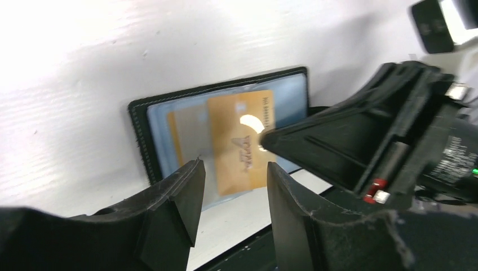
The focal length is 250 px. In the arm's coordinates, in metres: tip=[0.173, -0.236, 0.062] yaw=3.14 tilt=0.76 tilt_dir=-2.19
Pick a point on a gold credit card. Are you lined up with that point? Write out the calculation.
Gold credit card: at (241, 112)
Where the gripper would land if lowered vertically: (207, 143)
Gap right in the image ≈ 0.029 m
Gap up in the image ≈ 0.022 m
Image right, in the arm's axes = (cos(yaw), sin(yaw)) = (cos(3.14), sin(3.14)) = (-1.000, 0.002)
Image up, in the arm's axes = (-sin(yaw), cos(yaw)) = (-0.002, -1.000)
Move = gap right × image right + gap up × image up = 0.029 × (-1.000, 0.002) + 0.022 × (-0.002, -1.000) = (-0.029, -0.022) m
Goal = tip + move = (0.173, -0.236) + (-0.029, -0.022) = (0.144, -0.258) m
Length of the move = √((-0.029)² + (-0.022)²) = 0.036 m
Lined up (within 0.02 m)? 0.036 ≥ 0.02, so no
